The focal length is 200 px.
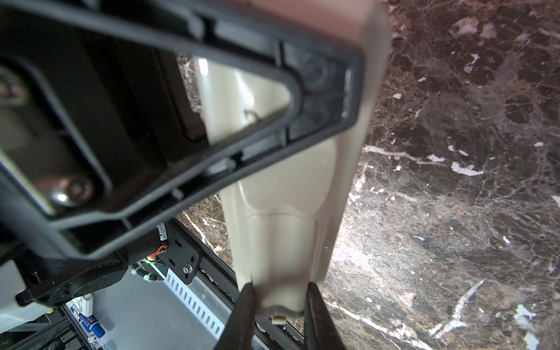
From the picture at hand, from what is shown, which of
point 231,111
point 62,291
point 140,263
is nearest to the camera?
point 231,111

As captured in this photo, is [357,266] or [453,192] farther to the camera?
[357,266]

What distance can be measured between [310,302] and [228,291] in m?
0.262

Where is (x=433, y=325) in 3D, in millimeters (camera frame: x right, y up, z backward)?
(150, -130, -188)

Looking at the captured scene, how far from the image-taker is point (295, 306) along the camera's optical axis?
8.9cm

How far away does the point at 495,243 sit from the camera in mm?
161

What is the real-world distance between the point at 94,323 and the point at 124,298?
17.9 centimetres

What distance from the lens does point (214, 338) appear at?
0.322m

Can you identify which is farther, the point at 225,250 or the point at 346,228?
the point at 225,250

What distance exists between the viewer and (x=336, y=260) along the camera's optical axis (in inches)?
8.65

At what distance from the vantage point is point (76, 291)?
0.688 ft

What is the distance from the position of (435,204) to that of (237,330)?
0.190 metres

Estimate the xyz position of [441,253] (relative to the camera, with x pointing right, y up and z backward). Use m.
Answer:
(0.148, -0.061, -0.177)

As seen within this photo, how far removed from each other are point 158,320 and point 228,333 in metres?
0.446

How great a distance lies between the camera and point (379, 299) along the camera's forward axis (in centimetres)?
20.6

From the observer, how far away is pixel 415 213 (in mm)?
181

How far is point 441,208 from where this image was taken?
0.172 meters

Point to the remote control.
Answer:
[288, 242]
